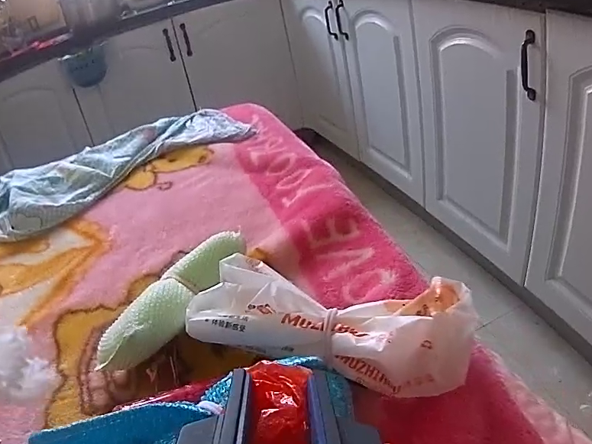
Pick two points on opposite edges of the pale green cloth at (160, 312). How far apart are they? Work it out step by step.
Actual size ~ 13.2 cm
Edge pixels: (101, 369), (242, 237)
Size in pixels = sqrt((242 - 101)**2 + (369 - 237)**2) = 193 px
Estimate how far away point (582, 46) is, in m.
0.549
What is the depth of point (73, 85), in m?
1.481
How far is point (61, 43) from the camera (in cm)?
140.2
